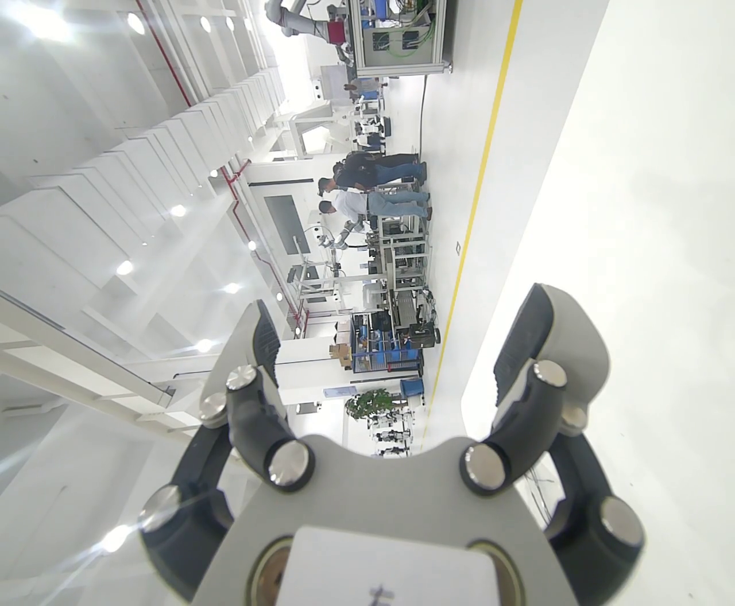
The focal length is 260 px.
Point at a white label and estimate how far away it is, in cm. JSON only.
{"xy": [333, 567], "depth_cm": 4.3}
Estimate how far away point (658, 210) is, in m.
0.197
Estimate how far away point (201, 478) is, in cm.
6.7
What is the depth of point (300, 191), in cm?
575.7
